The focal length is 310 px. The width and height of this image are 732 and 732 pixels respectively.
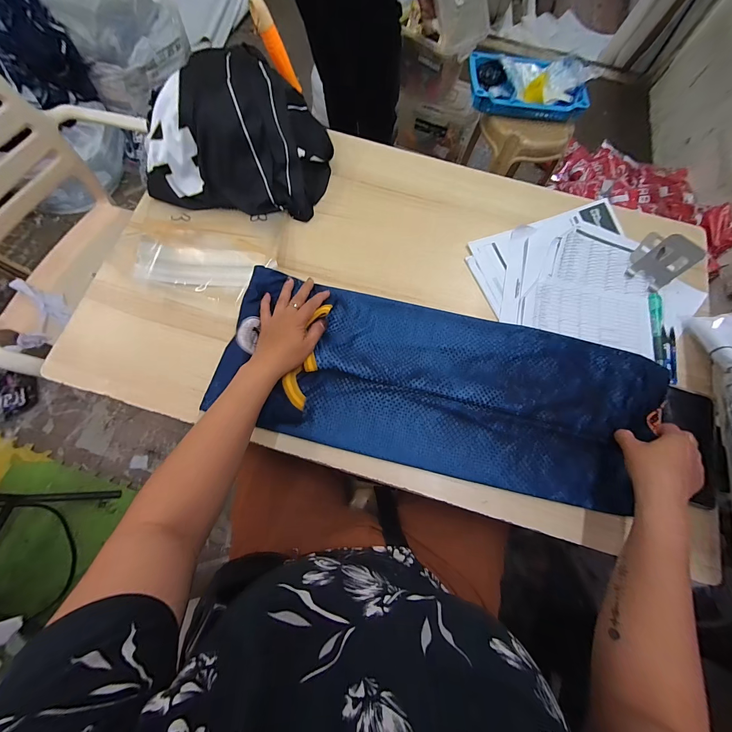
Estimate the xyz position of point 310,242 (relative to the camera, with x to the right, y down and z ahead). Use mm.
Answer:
(-97, -216, 542)

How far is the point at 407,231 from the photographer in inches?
22.38

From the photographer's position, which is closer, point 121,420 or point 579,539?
point 579,539

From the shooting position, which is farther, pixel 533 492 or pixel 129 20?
pixel 129 20

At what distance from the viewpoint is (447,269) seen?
53.3 centimetres

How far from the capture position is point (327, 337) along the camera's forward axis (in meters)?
0.471

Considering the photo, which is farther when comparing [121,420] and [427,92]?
[427,92]

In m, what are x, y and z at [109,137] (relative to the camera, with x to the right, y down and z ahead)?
(-1.079, -0.962, 1.303)

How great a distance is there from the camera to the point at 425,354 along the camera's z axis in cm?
48.5

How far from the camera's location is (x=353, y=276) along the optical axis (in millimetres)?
527

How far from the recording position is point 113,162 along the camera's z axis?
1.339 m

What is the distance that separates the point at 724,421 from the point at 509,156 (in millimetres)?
1081

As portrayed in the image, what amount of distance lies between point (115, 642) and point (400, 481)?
317mm

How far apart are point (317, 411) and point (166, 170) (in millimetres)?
451

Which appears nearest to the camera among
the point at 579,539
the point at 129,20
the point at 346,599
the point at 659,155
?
the point at 346,599

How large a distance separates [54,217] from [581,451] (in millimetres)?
1991

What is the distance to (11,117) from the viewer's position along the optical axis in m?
0.622

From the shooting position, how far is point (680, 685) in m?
0.287

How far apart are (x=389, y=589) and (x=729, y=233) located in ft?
5.620

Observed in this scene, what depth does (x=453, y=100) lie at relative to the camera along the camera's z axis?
131.2 centimetres

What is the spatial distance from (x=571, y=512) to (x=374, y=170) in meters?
0.658

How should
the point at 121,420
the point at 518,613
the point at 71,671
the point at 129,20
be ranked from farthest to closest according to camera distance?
the point at 129,20
the point at 121,420
the point at 518,613
the point at 71,671

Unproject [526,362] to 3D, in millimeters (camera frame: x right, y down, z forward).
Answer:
(250, -5, 481)
